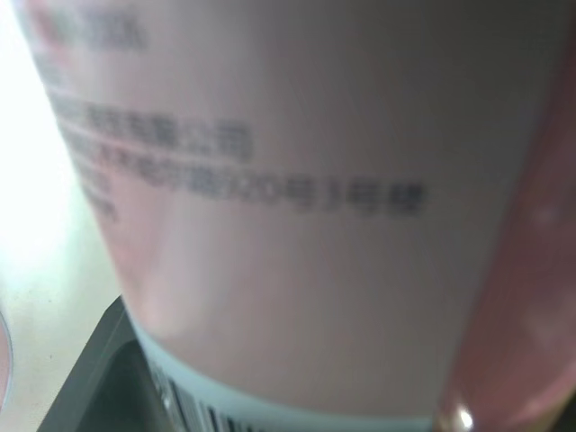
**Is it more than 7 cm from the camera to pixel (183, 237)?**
Yes

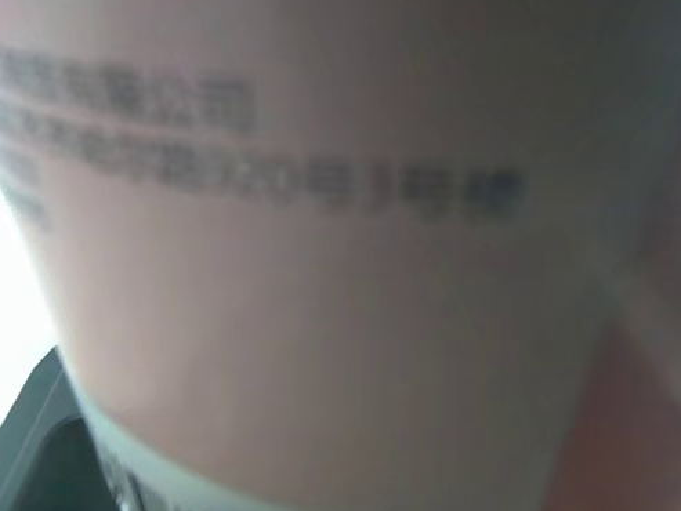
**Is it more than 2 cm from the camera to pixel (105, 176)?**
Yes

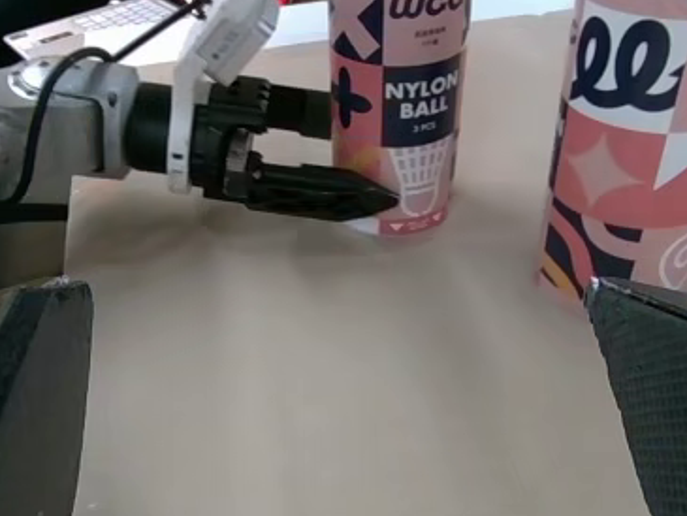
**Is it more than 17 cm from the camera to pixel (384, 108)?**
Yes

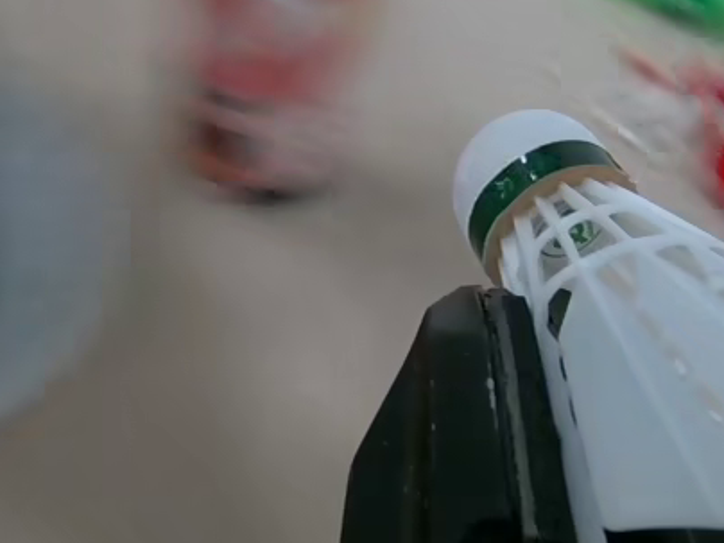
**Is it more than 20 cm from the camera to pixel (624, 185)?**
No

